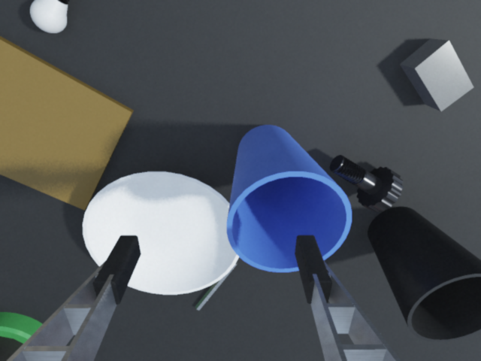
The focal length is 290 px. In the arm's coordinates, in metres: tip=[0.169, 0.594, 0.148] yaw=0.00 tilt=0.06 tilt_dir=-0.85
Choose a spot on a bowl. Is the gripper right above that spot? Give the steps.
Bowl: pixel (164, 230)
Going straight down, the gripper lands at: (220, 157)
Error right in the image ~ -0.057 m
Error up in the image ~ -0.075 m
Image right, in the arm's axes = (cos(yaw), sin(yaw)) = (cos(0.00), sin(0.00)) = (1.000, 0.000)
Image up, in the arm's axes = (-sin(yaw), cos(yaw)) = (0.000, 1.000)
Move = error right * image right + error up * image up = -0.057 * (1.000, 0.000) + (-0.075) * (0.000, 1.000) = (-0.057, -0.075) m
New position = tip + move = (0.169, 0.594) + (-0.057, -0.075) = (0.112, 0.519) m
Length of the move = sqrt((-0.057)**2 + (-0.075)**2) = 0.094 m
Lined up (within 0.02 m)? 0.094 >= 0.02, so no
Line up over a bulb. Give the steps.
Bulb: pixel (49, 14)
Going straight down, the gripper lands at: (220, 157)
Error right in the image ~ -0.102 m
Error up in the image ~ 0.106 m
Image right, in the arm's axes = (cos(yaw), sin(yaw)) = (cos(0.00), sin(0.00)) = (1.000, 0.000)
Image up, in the arm's axes = (-sin(yaw), cos(yaw)) = (0.000, 1.000)
Move = error right * image right + error up * image up = -0.102 * (1.000, 0.000) + 0.106 * (0.000, 1.000) = (-0.102, 0.106) m
New position = tip + move = (0.169, 0.594) + (-0.102, 0.106) = (0.067, 0.700) m
Length of the move = sqrt((-0.102)**2 + 0.106**2) = 0.147 m
Lined up already (within 0.02 m)? 0.147 >= 0.02, so no
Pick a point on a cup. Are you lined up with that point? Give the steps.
Cup: pixel (282, 201)
Going straight down, the gripper lands at: (220, 157)
Error right in the image ~ 0.048 m
Error up in the image ~ -0.020 m
Image right, in the arm's axes = (cos(yaw), sin(yaw)) = (cos(0.00), sin(0.00)) = (1.000, 0.000)
Image up, in the arm's axes = (-sin(yaw), cos(yaw)) = (0.000, 1.000)
Move = error right * image right + error up * image up = 0.048 * (1.000, 0.000) + (-0.020) * (0.000, 1.000) = (0.048, -0.020) m
New position = tip + move = (0.169, 0.594) + (0.048, -0.020) = (0.217, 0.574) m
Length of the move = sqrt(0.048**2 + (-0.020)**2) = 0.052 m
Lined up (within 0.02 m)? 0.052 >= 0.02, so no
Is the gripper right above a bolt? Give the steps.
Bolt: pixel (373, 186)
Going straight down, the gripper lands at: (220, 157)
Error right in the image ~ 0.127 m
Error up in the image ~ -0.018 m
Image right, in the arm's axes = (cos(yaw), sin(yaw)) = (cos(0.00), sin(0.00)) = (1.000, 0.000)
Image up, in the arm's axes = (-sin(yaw), cos(yaw)) = (0.000, 1.000)
Move = error right * image right + error up * image up = 0.127 * (1.000, 0.000) + (-0.018) * (0.000, 1.000) = (0.127, -0.018) m
New position = tip + move = (0.169, 0.594) + (0.127, -0.018) = (0.296, 0.576) m
Length of the move = sqrt(0.127**2 + (-0.018)**2) = 0.128 m
Lined up (within 0.02 m)? 0.128 >= 0.02, so no
